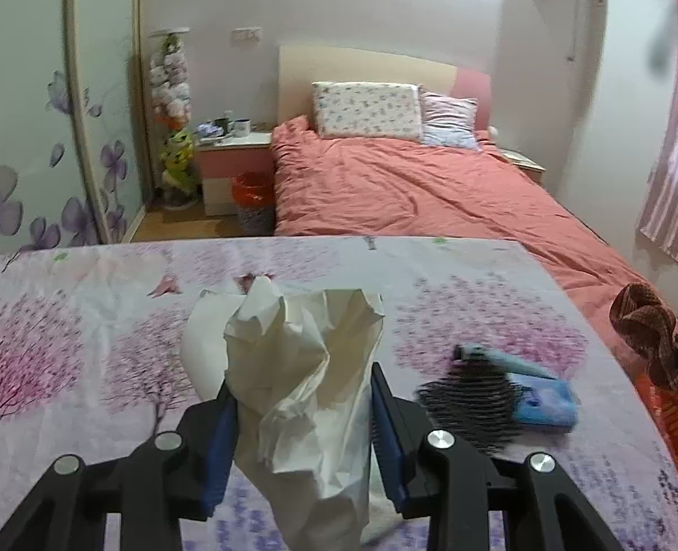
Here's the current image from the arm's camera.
Please determine whether the flowered table at column 21, row 375 is closer to the camera than the crumpled cream paper wad at column 307, row 402.

no

Checking: how far is the blue handle at column 515, row 361 from my camera right now in cm? A rough figure will do. Just the number.

29

What depth does the camera see the pink cover at column 422, row 187 at in cm? A rough figure will do. Just the number.

142

Tell me the distance between the camera and the nightstand at column 233, row 157. Measure in cm. A rough figure will do. Just the number.

178

Check if the spot at pixel column 263, row 389 is closer to camera than the small red bin at column 254, row 201.

yes

Work out how much farther the spot at pixel column 496, row 211 lies from the camera than the spot at pixel column 484, row 266 does. Measure in cm. A rough figure will do. Just the number.

86

what depth is the spot at pixel column 447, row 101 at
Measure in cm. A rough figure will do. Just the number.

202

How far do you reckon the pink cover at column 422, row 187 is from the flowered table at column 21, row 375 in cm? A rough figure will do. Just the number.

145

